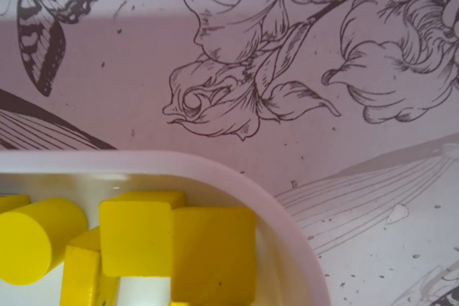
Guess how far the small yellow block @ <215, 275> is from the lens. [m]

0.097m

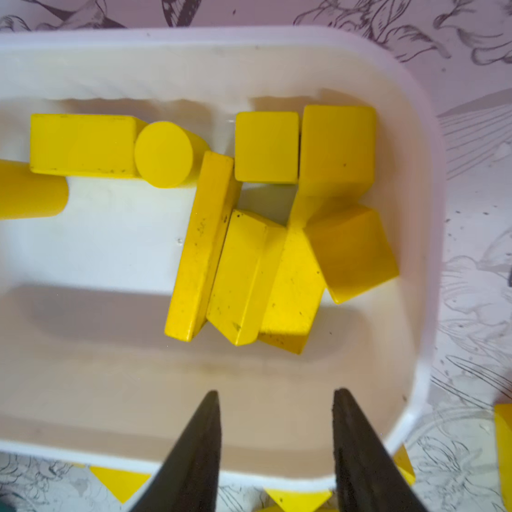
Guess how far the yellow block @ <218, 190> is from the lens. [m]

0.151m

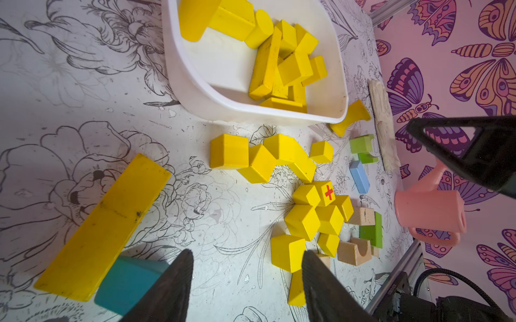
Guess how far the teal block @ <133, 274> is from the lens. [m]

0.127m

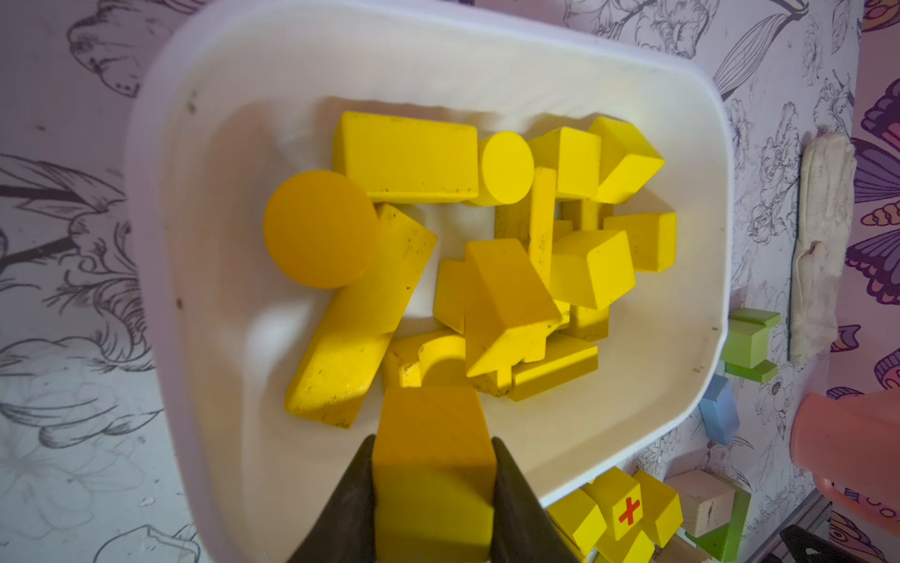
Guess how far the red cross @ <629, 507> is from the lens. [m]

0.214m

